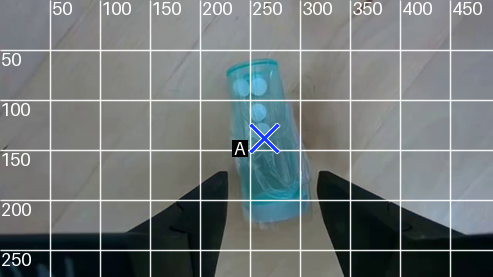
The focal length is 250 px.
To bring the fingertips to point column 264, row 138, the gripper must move 0 centimetres to the left, 2 centimetres up and 1 centimetre forward.
